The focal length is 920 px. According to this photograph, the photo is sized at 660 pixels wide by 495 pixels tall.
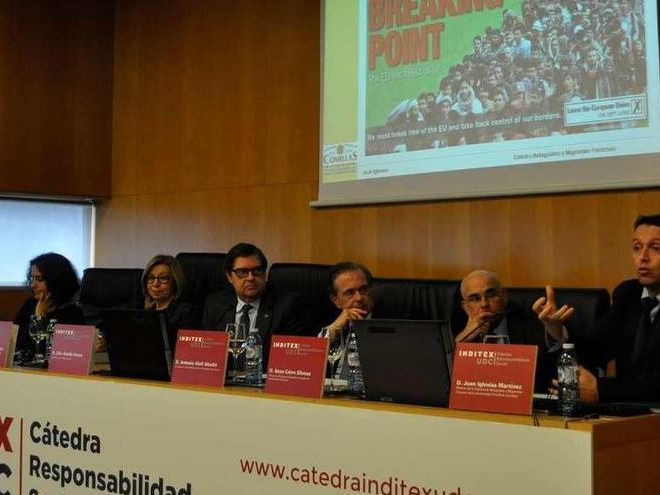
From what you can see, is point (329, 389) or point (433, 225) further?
point (433, 225)

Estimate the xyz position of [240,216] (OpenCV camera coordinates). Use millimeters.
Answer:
(-558, -194, 5752)

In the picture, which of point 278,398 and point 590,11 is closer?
point 278,398

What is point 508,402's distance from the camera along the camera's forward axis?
1763 millimetres

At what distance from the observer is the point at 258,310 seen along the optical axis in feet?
12.0

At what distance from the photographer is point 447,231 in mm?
4709

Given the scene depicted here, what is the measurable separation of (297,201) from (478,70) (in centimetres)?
144

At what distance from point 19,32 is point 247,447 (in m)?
4.87

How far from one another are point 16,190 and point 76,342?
3.71 meters

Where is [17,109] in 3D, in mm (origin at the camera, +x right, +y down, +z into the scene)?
(-2069, -915, 6168)

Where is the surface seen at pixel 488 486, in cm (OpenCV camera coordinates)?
(30, 45, 172)

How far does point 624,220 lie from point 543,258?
0.45 meters

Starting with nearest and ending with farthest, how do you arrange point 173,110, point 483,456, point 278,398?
point 483,456 < point 278,398 < point 173,110

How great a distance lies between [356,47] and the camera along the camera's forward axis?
505cm

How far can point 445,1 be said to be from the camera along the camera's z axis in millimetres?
4667

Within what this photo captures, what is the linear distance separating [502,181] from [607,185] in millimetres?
557

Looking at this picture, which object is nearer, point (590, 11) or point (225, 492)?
point (225, 492)

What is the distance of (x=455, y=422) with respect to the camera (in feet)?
5.84

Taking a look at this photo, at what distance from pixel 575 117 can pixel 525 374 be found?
2.61 m

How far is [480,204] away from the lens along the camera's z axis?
456 cm

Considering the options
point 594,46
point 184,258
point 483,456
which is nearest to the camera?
point 483,456

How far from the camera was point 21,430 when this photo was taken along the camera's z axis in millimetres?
2675

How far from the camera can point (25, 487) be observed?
261 centimetres
